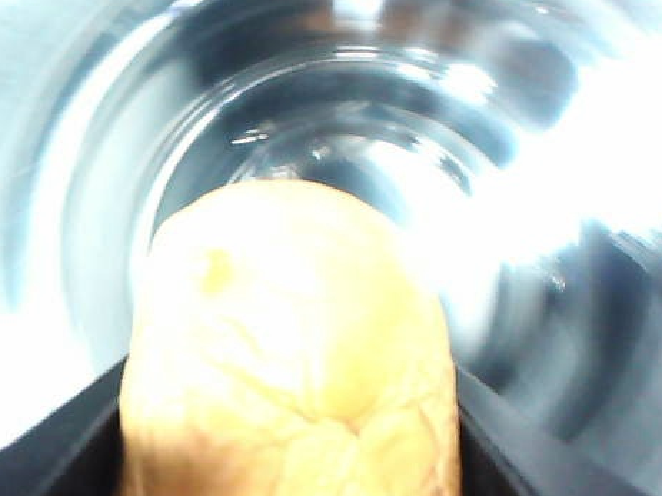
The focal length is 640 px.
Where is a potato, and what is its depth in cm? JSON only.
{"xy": [292, 368], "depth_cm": 8.2}
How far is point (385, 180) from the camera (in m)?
0.31
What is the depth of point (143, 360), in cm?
9.0
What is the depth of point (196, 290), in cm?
8.9
